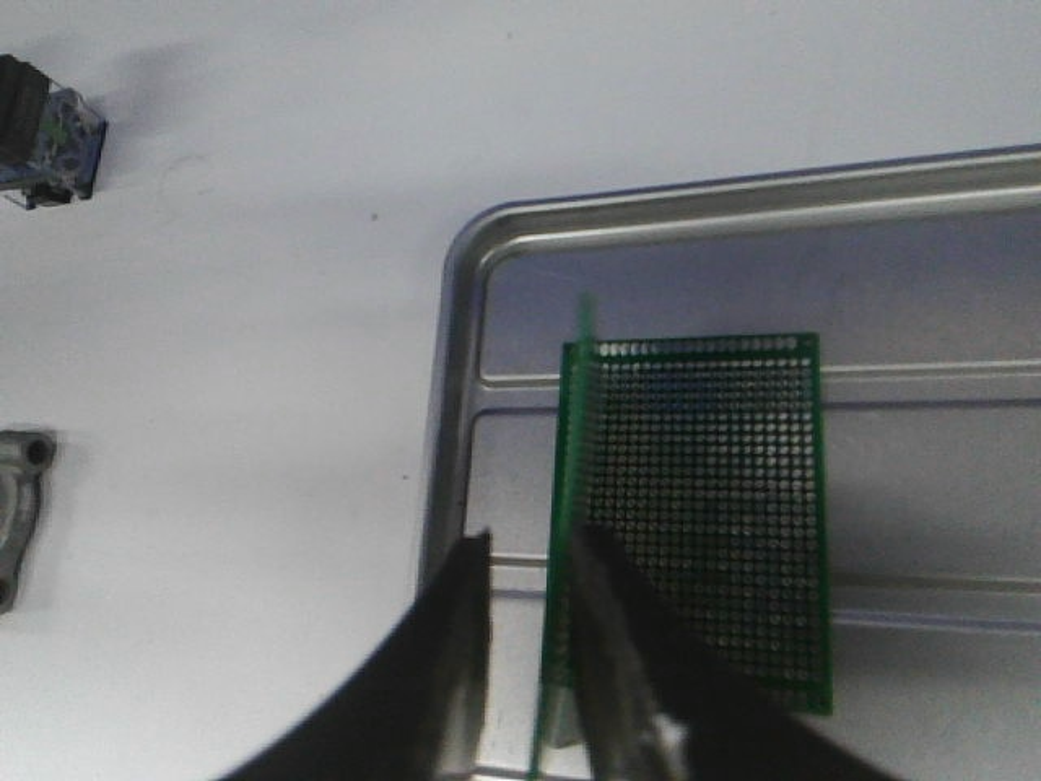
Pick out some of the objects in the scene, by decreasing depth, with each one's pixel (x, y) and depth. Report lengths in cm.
gray metal part: [25, 456], 23.2 cm
green mesh grid: [703, 458], 17.7 cm
metal tray: [919, 282], 17.5 cm

